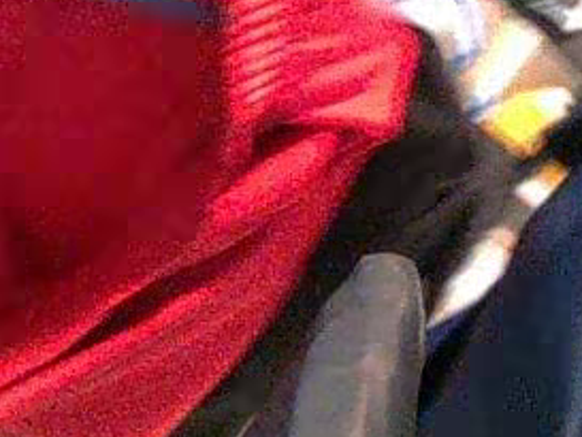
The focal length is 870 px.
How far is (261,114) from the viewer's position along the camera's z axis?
35.2 centimetres

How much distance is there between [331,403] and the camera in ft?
0.24

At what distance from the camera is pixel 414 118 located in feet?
1.36

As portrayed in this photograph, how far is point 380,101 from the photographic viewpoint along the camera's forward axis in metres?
0.39
